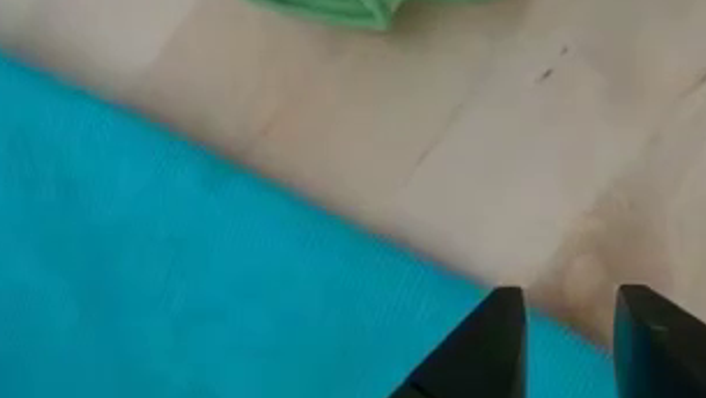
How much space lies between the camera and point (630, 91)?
0.670ft

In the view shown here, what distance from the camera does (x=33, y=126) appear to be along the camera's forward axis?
10.67 inches

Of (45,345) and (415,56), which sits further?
(45,345)

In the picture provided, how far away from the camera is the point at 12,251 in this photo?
0.898 ft

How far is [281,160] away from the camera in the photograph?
244 mm

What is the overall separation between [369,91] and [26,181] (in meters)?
0.12

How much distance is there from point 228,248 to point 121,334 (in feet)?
0.15

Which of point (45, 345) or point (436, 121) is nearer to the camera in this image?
point (436, 121)

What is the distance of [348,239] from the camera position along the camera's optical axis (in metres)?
0.23

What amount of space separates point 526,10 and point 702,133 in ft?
0.21

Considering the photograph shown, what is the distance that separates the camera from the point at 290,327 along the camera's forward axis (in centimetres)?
23.5

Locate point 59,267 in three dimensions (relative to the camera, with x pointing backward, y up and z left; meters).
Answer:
(-0.267, -0.022, 0.094)

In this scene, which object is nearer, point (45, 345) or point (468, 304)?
point (468, 304)

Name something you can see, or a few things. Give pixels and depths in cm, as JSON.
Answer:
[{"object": "teal towel", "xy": [91, 271], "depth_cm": 26.2}]

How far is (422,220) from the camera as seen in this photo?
0.23m

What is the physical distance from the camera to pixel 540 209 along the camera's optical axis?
8.36 inches

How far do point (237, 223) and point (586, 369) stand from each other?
114mm

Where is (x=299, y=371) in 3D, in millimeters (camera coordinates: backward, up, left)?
(-234, -52, 15)
